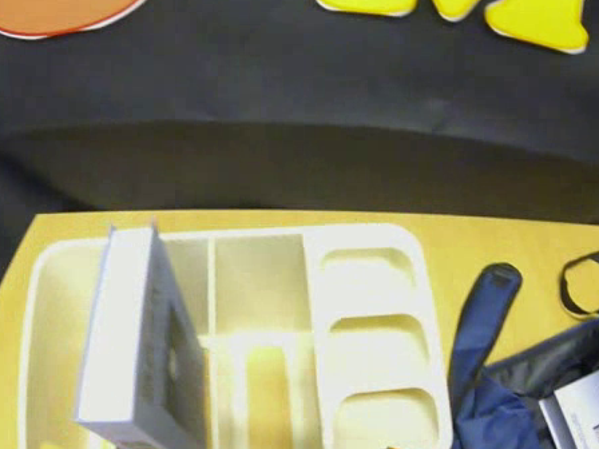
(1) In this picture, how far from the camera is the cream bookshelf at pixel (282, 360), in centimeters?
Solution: 43.2 cm
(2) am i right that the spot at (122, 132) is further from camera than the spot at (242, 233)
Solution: yes
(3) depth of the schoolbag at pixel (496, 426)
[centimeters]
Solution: 34.3 cm
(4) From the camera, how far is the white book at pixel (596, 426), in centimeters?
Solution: 32.9 cm
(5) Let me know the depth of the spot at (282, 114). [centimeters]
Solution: 49.4 cm
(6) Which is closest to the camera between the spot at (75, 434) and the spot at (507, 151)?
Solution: the spot at (75, 434)
